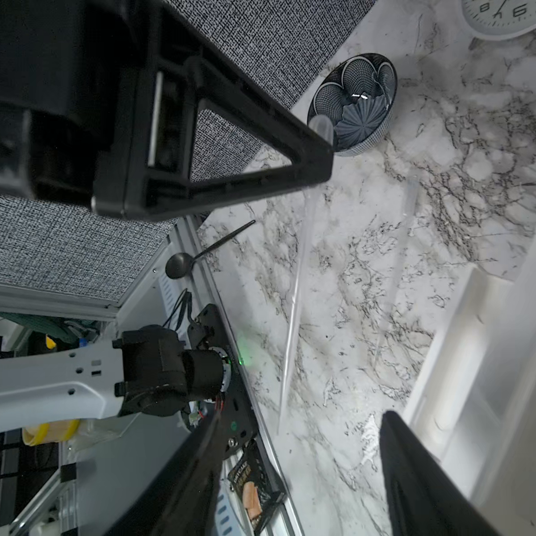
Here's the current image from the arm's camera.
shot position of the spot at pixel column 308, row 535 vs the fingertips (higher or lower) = lower
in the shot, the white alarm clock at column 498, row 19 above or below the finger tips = above
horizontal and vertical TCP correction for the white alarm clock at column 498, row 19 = right 7.8 inches, then up 5.9 inches
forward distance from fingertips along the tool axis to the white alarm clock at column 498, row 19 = 11.7 inches
